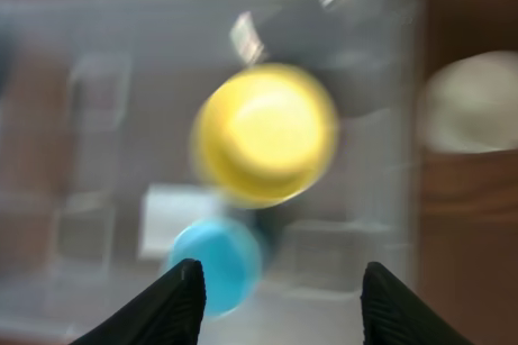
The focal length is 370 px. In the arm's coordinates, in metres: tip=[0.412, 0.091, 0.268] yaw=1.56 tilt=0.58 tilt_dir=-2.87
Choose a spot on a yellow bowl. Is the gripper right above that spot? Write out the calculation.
Yellow bowl: at (265, 123)
Where the gripper would land: (330, 226)
Error right in the picture ≈ -0.060 m
Error up in the picture ≈ 0.101 m
Picture right, in the arm's axes = (cos(yaw), sin(yaw)) = (cos(1.56), sin(1.56)) = (0.011, 1.000)
Picture up, in the arm's axes = (-sin(yaw), cos(yaw)) = (-1.000, 0.011)
Move = error right * picture right + error up * picture up = -0.060 * (0.011, 1.000) + 0.101 * (-1.000, 0.011) = (-0.102, -0.059) m
Goal = tip + move = (0.412, 0.091) + (-0.102, -0.059) = (0.310, 0.032) m
Length of the move = sqrt((-0.102)^2 + (-0.059)^2) = 0.118 m
Lined up (within 0.02 m)? 0.118 >= 0.02, so no
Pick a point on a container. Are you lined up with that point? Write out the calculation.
Container: at (88, 61)
Where the gripper would land: (330, 226)
Error right in the picture ≈ -0.283 m
Error up in the picture ≈ 0.190 m
Picture right, in the arm's axes = (cos(yaw), sin(yaw)) = (cos(1.56), sin(1.56)) = (0.011, 1.000)
Picture up, in the arm's axes = (-sin(yaw), cos(yaw)) = (-1.000, 0.011)
Move = error right * picture right + error up * picture up = -0.283 * (0.011, 1.000) + 0.190 * (-1.000, 0.011) = (-0.193, -0.281) m
Goal = tip + move = (0.412, 0.091) + (-0.193, -0.281) = (0.219, -0.190) m
Length of the move = sqrt((-0.193)^2 + (-0.281)^2) = 0.341 m
Lined up (within 0.02 m)? 0.341 >= 0.02, so no
